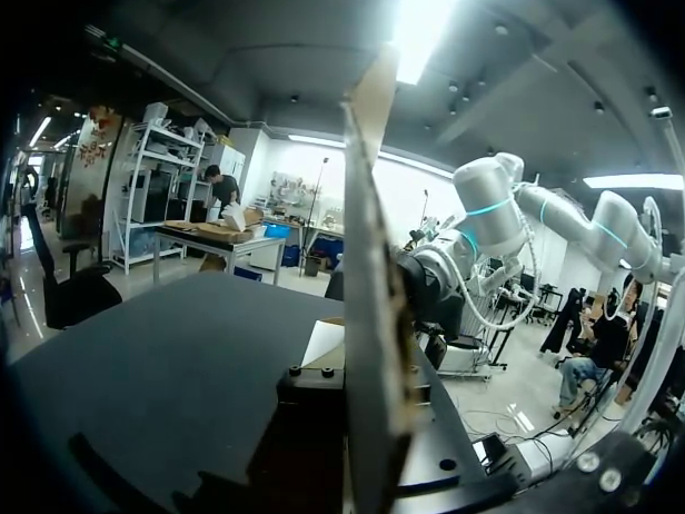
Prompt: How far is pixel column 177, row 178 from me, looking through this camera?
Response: 268 cm.

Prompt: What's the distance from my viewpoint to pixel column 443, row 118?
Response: 333 cm.

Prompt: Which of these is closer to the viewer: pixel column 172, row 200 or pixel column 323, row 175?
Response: Pixel column 172, row 200.

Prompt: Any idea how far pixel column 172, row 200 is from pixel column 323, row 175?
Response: 302 cm.

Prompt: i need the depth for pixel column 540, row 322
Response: 350 cm.

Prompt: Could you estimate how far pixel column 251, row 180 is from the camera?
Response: 423 cm.

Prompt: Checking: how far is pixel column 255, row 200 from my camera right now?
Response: 449 cm.

